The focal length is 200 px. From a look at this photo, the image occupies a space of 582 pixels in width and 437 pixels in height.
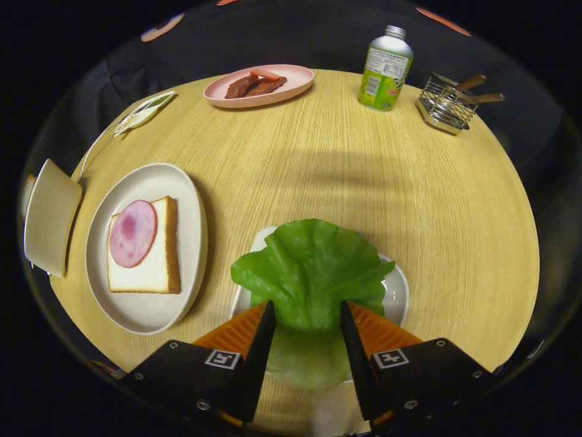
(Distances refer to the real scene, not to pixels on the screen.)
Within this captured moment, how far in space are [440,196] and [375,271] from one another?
0.459 ft

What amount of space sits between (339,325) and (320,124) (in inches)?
10.43

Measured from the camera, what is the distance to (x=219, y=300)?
0.530ft

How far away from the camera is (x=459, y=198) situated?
180mm

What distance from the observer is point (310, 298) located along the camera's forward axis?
0.132 m

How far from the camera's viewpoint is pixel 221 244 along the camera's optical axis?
183 mm

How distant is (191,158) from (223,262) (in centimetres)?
16.9

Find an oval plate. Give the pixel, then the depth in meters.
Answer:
(158, 309), 0.153 meters

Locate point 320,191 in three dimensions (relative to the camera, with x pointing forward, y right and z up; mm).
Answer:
(196, 29, 31)

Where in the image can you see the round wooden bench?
(339, 182)

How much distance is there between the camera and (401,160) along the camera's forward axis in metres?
0.207

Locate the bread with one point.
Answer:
[154,267]

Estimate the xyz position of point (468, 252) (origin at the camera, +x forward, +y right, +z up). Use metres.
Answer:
(0.152, 0.195, -0.041)

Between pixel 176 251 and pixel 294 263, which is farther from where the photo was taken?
pixel 176 251

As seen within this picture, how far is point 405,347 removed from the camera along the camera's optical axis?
0.060m

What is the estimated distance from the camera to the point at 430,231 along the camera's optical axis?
0.168 m

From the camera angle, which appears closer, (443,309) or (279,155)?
(443,309)

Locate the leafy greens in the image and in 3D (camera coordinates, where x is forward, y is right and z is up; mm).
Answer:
(309, 267), at (141, 13, -41)

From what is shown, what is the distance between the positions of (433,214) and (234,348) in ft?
0.729

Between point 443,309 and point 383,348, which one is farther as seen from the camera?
point 443,309

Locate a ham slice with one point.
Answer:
[133, 233]

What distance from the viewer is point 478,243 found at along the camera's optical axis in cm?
15.4
